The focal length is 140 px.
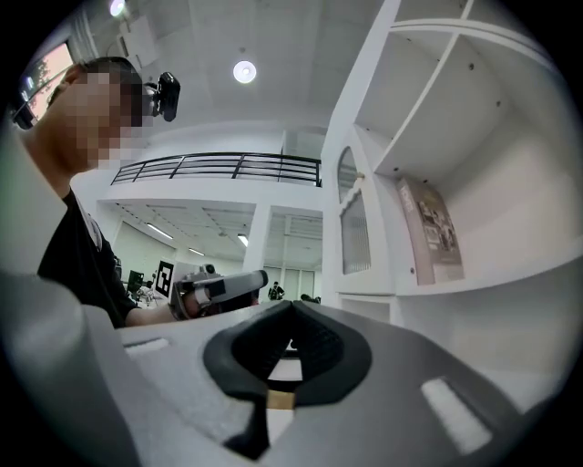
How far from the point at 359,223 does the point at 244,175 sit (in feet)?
8.539

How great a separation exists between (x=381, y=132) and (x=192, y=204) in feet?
9.334

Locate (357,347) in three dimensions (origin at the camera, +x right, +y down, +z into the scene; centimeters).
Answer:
(3.0, 5.1, 4.7)

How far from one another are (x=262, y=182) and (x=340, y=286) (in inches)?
80.98

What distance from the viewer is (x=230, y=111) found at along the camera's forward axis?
2.684 metres

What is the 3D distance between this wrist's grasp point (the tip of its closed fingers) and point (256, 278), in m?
0.076

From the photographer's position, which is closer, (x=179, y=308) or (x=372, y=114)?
(x=179, y=308)

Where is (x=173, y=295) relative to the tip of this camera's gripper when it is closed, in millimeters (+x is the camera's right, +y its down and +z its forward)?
(-164, 39, 45)

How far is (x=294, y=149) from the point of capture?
3.634 meters

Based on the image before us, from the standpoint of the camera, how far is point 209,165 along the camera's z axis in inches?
98.48

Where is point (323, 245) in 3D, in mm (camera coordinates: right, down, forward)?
(416, 170, 1730)

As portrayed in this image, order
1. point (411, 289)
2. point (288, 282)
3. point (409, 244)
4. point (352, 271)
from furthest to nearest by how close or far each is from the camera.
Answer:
1. point (288, 282)
2. point (352, 271)
3. point (409, 244)
4. point (411, 289)

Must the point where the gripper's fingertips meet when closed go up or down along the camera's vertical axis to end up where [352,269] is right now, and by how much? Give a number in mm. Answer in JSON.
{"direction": "down", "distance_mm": 65}

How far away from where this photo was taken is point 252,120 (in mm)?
2942

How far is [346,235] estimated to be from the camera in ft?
1.609

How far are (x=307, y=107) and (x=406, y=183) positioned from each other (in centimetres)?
370.2

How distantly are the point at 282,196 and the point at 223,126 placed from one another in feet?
10.228

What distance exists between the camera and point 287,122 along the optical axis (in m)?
2.984

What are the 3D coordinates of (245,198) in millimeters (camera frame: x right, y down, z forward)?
(-710, -529, 2021)

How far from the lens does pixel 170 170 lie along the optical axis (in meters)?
2.433

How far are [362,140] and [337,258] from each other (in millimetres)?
458

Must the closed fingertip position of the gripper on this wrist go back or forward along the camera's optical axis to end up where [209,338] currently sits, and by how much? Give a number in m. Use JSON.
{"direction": "back", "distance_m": 0.061}

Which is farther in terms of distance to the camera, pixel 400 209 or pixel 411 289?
pixel 400 209

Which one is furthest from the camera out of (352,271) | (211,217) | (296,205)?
(211,217)

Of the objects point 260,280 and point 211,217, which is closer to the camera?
point 260,280

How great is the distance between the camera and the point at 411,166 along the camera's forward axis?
0.286m

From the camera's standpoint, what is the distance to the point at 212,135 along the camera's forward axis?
10.378 feet
